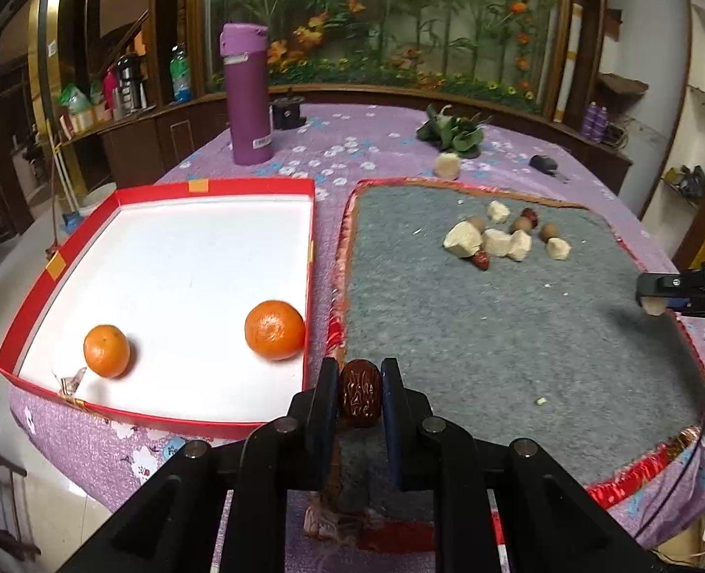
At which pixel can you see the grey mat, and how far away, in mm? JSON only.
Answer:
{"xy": [510, 339], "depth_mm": 197}

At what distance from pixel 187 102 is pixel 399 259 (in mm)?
1536

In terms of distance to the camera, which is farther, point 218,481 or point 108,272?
point 108,272

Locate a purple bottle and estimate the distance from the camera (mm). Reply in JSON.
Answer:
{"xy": [246, 96], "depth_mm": 345}

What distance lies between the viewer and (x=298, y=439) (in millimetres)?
75

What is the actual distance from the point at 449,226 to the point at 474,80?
1408 mm

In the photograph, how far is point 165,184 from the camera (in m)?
0.293

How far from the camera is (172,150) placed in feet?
4.097

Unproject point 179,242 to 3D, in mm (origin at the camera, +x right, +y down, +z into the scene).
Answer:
(-165, -42, 253)

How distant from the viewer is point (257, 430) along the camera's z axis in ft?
0.245

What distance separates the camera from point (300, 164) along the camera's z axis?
413 millimetres

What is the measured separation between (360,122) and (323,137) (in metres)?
0.141

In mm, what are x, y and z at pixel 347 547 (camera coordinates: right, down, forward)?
(-3, 112, 95)

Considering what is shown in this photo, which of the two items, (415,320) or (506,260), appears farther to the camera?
(506,260)

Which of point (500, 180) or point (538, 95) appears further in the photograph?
point (538, 95)

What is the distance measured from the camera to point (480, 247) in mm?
253

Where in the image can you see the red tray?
(59, 270)

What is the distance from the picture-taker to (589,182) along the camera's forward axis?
48.2cm

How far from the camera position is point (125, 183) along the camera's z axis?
4.301ft

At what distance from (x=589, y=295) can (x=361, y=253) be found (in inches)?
9.17

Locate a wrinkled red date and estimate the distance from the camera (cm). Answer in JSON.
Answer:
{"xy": [359, 392], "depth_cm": 11.3}
